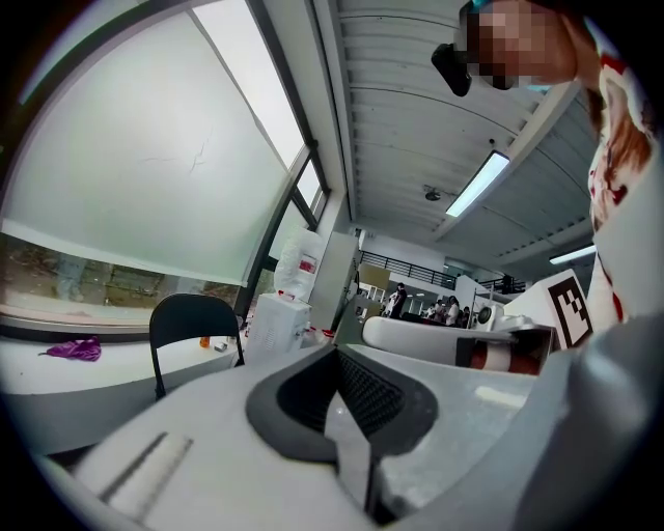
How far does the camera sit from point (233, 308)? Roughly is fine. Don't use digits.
one hundred twenty-four centimetres
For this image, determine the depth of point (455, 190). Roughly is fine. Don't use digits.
one hundred seventy-nine centimetres
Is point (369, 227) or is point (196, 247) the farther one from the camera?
point (369, 227)
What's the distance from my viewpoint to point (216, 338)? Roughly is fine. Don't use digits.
ninety-two centimetres
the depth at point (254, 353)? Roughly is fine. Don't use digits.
eighty-two centimetres
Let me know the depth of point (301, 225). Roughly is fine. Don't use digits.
two hundred seven centimetres
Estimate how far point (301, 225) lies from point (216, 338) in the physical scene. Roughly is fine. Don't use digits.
one hundred sixty-three centimetres
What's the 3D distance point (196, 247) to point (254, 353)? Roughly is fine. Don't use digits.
seventy-five centimetres
